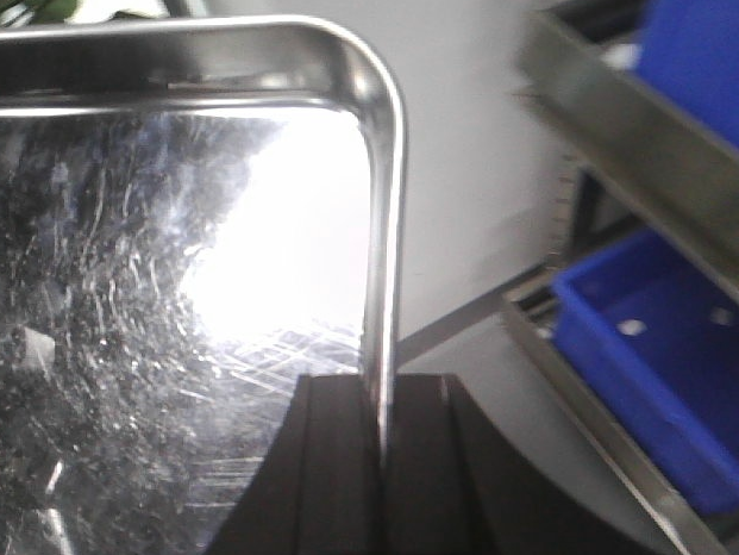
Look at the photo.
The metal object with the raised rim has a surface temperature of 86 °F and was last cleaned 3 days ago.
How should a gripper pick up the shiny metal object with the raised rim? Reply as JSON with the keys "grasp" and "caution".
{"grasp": "close the fingers on either side of the raised rim", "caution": "hold it firmly and keep it level, since smooth metal can slip"}
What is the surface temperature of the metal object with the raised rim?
It is 86 °F.
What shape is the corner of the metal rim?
The corner of the metal rim is rounded.
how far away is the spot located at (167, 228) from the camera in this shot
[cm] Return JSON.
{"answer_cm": 16.3}
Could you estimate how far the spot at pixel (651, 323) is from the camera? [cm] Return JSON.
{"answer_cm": 102.0}
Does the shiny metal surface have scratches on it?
Yes, the shiny metal surface has many scratches and marks.
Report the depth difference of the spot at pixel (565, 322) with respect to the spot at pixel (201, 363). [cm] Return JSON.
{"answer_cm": 77.5}
